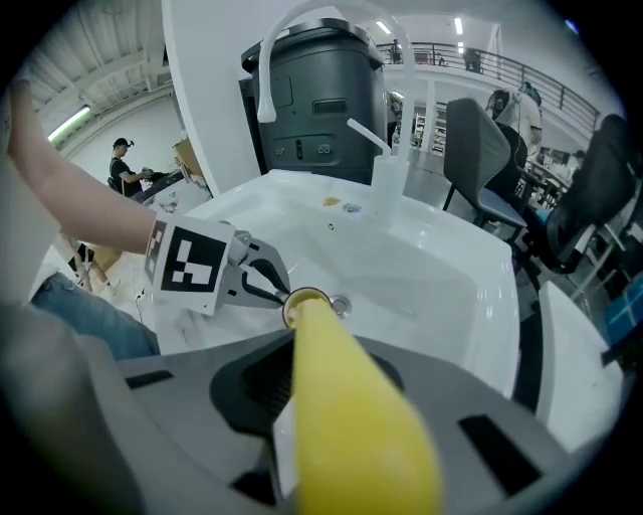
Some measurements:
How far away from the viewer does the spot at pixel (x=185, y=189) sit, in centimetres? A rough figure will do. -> 67cm
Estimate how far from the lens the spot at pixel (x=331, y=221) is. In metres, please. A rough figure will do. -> 0.32m
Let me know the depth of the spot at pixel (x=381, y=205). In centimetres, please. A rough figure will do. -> 24cm
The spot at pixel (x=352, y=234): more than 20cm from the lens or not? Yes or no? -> yes
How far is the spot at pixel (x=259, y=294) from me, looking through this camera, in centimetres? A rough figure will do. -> 21cm
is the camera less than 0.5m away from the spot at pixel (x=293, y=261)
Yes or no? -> yes
